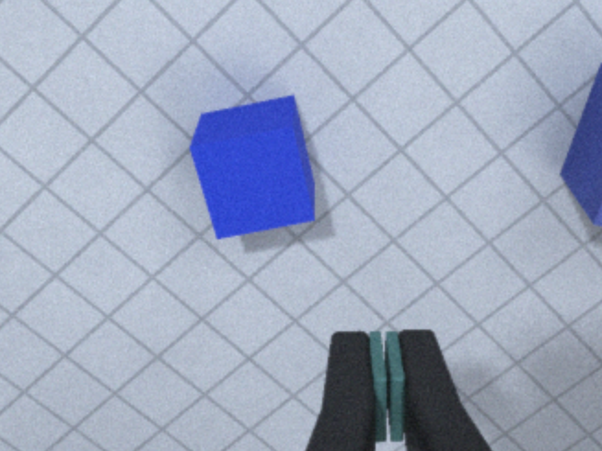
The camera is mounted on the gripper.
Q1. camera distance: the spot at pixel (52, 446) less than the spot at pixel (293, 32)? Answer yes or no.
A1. No.

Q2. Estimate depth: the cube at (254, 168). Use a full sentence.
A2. The range from the camera to the cube at (254, 168) is 26.9 centimeters.

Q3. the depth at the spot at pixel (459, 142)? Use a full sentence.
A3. The spot at pixel (459, 142) has a depth from the camera of 29.9 centimeters.

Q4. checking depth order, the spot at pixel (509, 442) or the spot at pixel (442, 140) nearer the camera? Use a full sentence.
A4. Of the spot at pixel (509, 442) and the spot at pixel (442, 140), nearest the camera position is the spot at pixel (442, 140).

